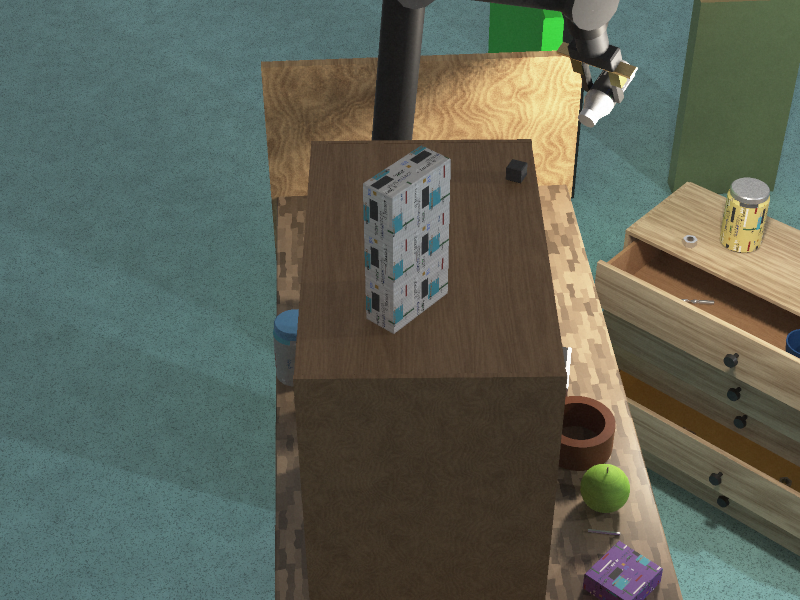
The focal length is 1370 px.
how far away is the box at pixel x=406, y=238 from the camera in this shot 131 centimetres
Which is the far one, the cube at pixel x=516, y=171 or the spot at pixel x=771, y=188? The spot at pixel x=771, y=188
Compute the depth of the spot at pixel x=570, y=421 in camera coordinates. 202 centimetres
